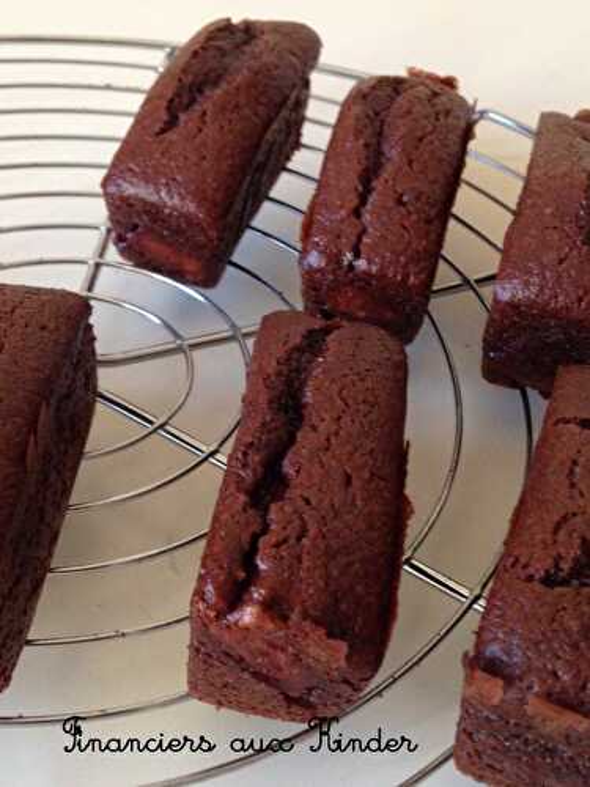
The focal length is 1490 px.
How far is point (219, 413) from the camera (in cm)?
36.7
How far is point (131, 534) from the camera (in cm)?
34.5
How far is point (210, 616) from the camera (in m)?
0.289
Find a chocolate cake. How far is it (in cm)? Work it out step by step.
Position in the image: (306, 526)
Edge pixels: (271, 715), (340, 321)
Size in the image = √((340 - 271)² + (715 - 321)²) = 400 px
Actual size ≈ 8.0 cm
Distance from the camera = focal length · actual size / size in the image = 1490 · 8.0 / 400 = 29.8 cm
